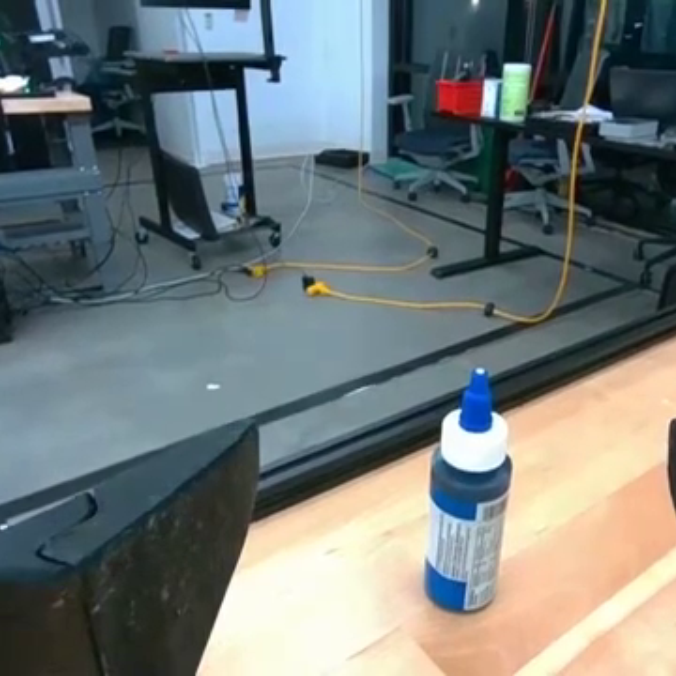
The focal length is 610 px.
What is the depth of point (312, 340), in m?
2.288
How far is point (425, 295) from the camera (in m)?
2.717
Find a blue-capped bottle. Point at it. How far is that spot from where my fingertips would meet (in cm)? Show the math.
Where the fingertips would meet: pixel (467, 450), depth ≈ 11.0 cm
Blue-capped bottle: pixel (470, 462), depth ≈ 24.4 cm
Ahead = object depth - fingertip depth = 24.4 - 11.0 = 13.4 cm
Right of the fingertips ≈ 1.4 cm
Down from the fingertips ≈ 2.8 cm
Total distance = sqrt(ahead^2 + right^2 + down^2) = sqrt(13.4^2 + 1.4^2 + 2.8^2) = 13.8 cm
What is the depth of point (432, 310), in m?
2.570
